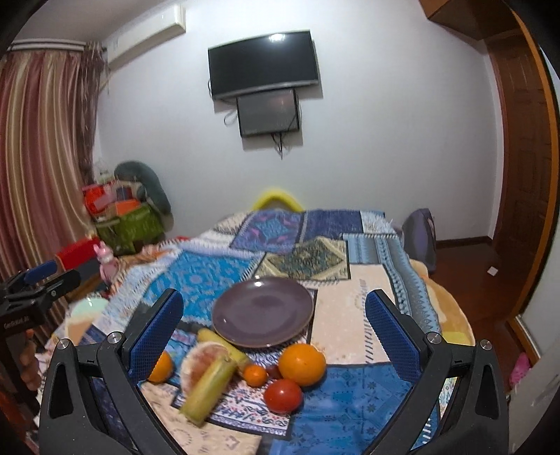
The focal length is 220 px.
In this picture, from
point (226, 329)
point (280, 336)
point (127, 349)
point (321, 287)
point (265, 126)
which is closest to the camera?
point (127, 349)

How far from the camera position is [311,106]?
4.081 feet

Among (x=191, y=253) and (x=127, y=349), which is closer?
(x=127, y=349)

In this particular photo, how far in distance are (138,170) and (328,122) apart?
1.45m

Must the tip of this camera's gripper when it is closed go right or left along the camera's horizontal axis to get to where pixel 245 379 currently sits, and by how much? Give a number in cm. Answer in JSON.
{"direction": "left", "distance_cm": 4.2}

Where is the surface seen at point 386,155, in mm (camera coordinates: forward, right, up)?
(1283, 780, 530)

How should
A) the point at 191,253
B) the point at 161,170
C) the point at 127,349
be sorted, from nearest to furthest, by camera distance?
the point at 127,349
the point at 191,253
the point at 161,170

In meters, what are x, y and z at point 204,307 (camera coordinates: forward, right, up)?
(0.422, -0.145, -0.159)

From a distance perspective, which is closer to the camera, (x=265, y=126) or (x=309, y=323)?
(x=309, y=323)

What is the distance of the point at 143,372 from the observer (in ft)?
0.21

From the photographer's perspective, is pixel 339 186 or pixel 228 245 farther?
pixel 339 186

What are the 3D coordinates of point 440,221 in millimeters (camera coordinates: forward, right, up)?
(1390, 1375, 85)

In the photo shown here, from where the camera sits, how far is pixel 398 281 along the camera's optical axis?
0.42 meters

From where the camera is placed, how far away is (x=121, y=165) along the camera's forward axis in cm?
144.9

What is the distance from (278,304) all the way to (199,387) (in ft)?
0.76

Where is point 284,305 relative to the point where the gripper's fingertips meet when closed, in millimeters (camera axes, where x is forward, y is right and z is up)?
(278, 20, -108)

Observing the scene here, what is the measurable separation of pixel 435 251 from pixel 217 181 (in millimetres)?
1706

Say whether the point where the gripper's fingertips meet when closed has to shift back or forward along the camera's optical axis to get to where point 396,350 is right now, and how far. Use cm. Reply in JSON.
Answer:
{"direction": "back", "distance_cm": 5.5}

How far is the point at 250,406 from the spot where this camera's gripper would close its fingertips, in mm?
219

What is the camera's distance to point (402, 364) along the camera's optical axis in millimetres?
68

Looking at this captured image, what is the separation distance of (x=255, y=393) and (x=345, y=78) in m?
1.61

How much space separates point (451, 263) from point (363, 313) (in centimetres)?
158.9

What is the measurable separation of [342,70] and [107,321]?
1.72m

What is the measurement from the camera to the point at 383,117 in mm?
1181

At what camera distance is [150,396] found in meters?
0.21

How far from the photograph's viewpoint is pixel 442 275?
1.22 m

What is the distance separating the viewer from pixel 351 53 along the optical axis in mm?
1027
